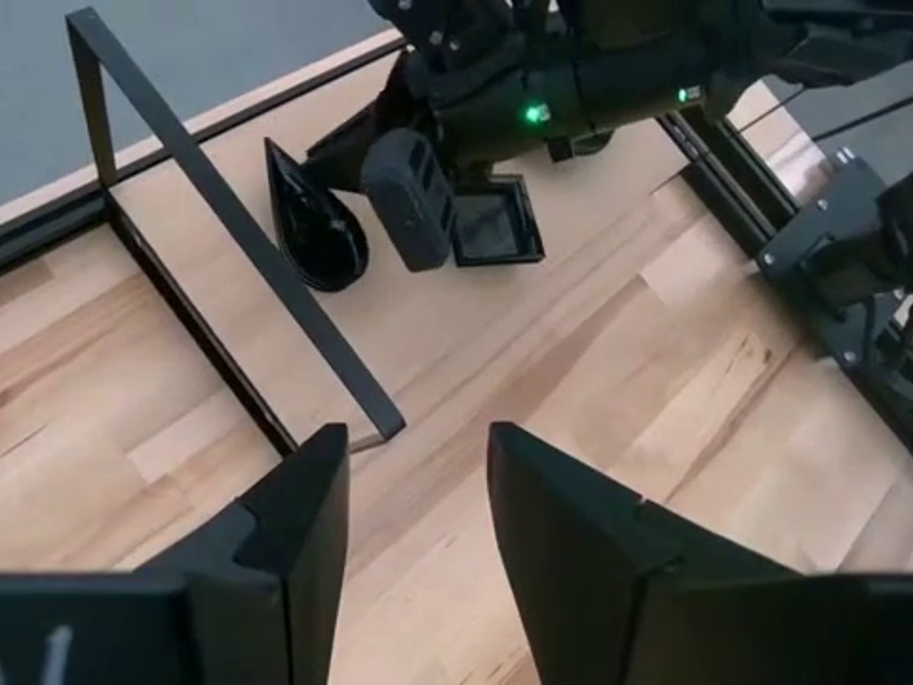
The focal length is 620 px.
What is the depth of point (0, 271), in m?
0.367
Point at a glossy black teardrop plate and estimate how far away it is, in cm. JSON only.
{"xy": [320, 236], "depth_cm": 36.4}
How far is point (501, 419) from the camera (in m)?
0.436
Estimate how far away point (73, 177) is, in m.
0.387
